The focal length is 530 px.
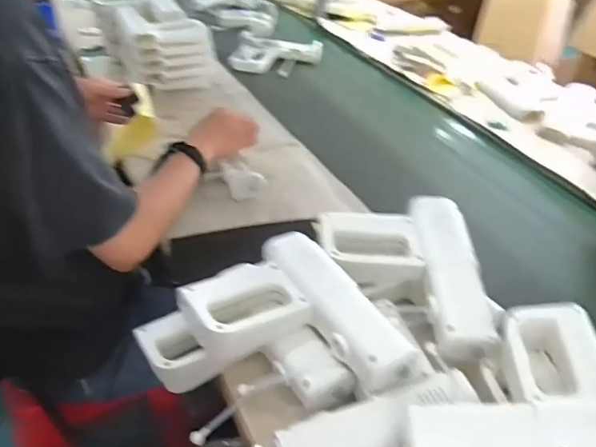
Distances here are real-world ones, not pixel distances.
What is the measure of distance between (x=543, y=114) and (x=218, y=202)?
30.72 inches

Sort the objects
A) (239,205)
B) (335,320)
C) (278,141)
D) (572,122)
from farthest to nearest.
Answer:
(572,122) → (278,141) → (239,205) → (335,320)

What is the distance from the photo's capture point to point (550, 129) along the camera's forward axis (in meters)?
1.212

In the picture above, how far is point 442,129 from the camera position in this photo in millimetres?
1231

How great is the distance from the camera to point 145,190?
28.90 inches

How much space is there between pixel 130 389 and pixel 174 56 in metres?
0.797

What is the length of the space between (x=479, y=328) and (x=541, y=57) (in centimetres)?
199.5

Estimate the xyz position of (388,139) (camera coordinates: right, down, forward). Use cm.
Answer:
(20.1, -18.5, 125.3)

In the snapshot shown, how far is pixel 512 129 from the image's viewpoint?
1.236 m

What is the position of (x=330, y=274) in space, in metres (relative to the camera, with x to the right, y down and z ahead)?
(0.034, 0.062, 0.609)

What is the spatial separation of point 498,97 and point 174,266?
0.909m

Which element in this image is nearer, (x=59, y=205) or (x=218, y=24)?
(x=59, y=205)

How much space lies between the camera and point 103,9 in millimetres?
1361

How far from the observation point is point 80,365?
78.8cm

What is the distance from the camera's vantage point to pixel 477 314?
23.15 inches

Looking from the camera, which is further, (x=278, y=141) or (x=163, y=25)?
(x=163, y=25)

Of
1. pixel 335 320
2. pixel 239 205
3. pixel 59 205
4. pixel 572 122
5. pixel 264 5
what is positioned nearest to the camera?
pixel 335 320

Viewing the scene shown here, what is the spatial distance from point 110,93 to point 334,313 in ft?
2.549

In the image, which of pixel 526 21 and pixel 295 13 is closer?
pixel 295 13

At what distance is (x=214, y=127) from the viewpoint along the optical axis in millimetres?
892

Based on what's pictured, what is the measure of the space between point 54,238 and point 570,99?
1154 millimetres

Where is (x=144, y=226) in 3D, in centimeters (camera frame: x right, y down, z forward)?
(-21.1, 0.7, 70.4)

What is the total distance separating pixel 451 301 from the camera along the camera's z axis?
596mm
